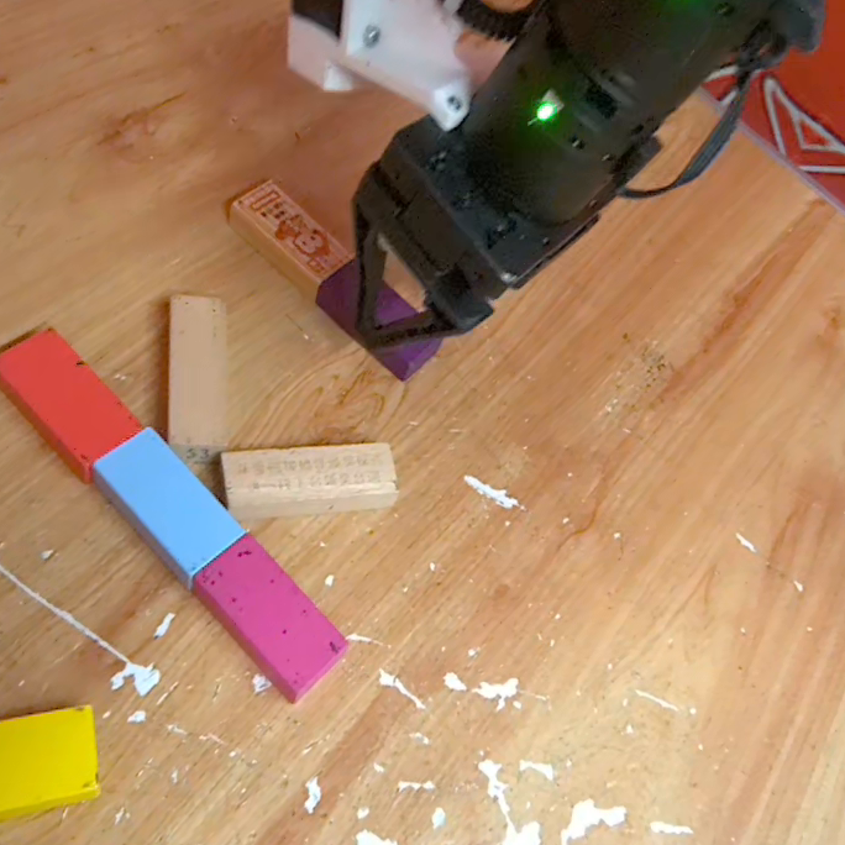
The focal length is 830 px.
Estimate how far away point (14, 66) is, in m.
0.432
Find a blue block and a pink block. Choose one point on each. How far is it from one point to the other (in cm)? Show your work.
Blue block: at (146, 482), depth ≈ 33.5 cm
Pink block: at (261, 605), depth ≈ 32.5 cm
Gap in the image plane ≈ 6.6 cm
Depth gap = 33.5 − 32.5 = 1.0 cm
Total distance = √(gap in the image plane² + depth gap²) = √(6.6² + 1.0²) = 6.7 cm
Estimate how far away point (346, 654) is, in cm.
34.2
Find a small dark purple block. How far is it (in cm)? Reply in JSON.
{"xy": [335, 292], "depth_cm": 40.9}
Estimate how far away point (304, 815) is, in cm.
30.9
